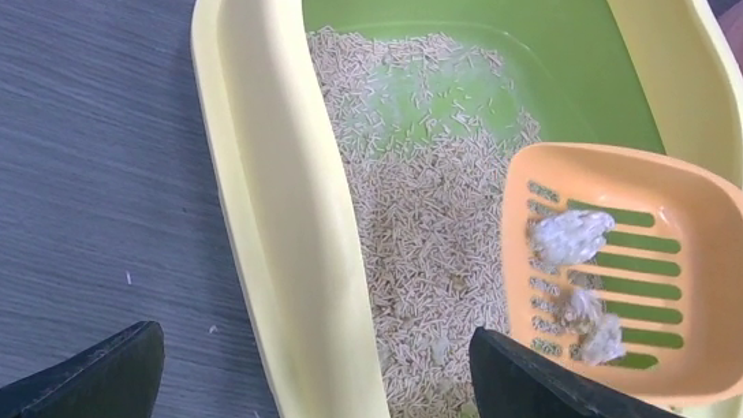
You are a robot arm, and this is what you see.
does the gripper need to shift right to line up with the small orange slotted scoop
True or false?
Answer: true
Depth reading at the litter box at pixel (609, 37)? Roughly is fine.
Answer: 0.36 m
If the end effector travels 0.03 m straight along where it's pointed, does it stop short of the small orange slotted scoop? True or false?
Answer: true
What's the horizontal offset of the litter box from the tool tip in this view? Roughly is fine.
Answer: right 0.20 m
